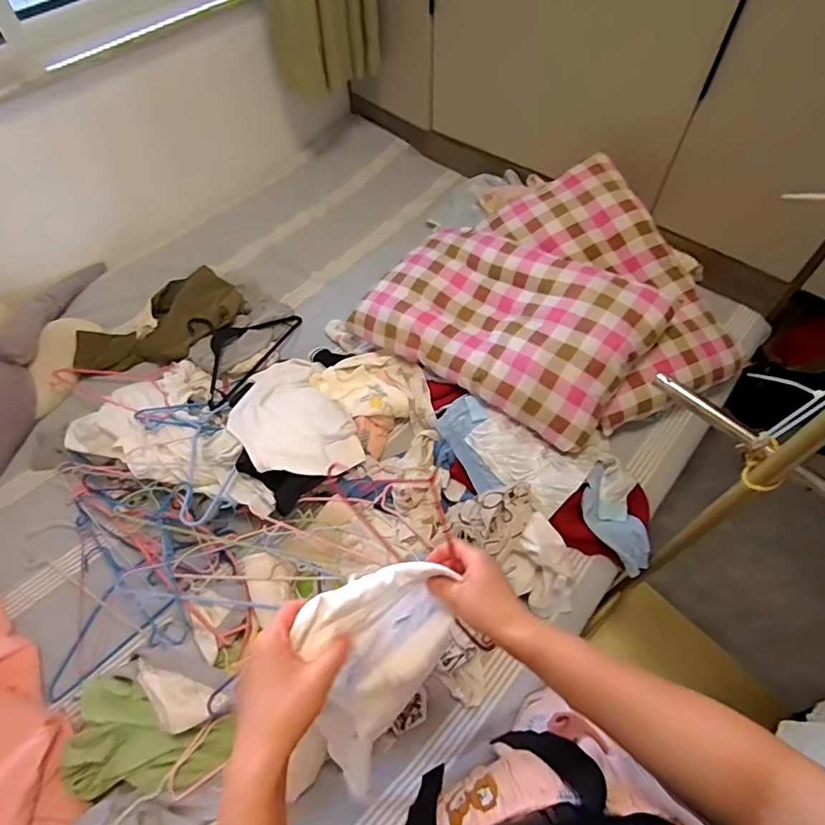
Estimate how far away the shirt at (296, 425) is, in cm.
106.2
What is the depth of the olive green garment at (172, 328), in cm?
125.2
